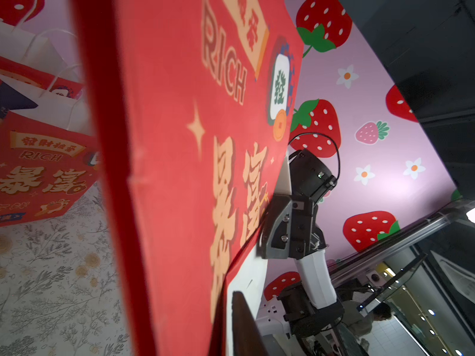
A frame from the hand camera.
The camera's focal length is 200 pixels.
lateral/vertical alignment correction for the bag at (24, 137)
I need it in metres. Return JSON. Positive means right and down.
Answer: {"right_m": -0.29, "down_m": -0.02}
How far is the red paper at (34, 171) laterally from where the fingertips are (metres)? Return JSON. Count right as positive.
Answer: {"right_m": -0.32}
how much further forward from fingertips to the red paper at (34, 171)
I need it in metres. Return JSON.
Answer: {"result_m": 0.25}
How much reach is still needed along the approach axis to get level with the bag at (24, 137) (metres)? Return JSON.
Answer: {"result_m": 0.22}
